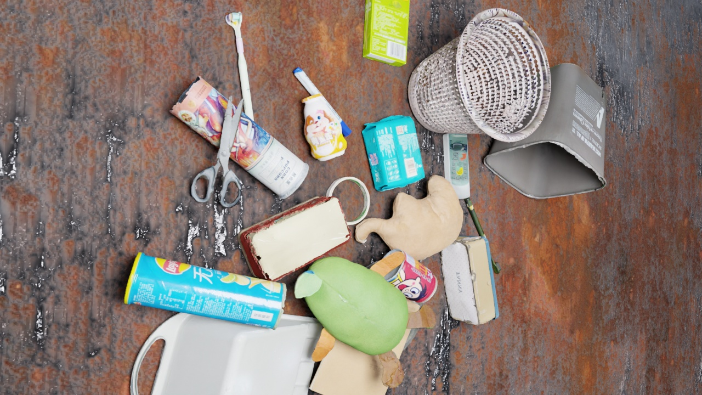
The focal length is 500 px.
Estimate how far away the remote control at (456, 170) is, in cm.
103.1
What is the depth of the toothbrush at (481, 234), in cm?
107.1
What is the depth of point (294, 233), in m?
0.768
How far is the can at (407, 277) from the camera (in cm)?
90.2
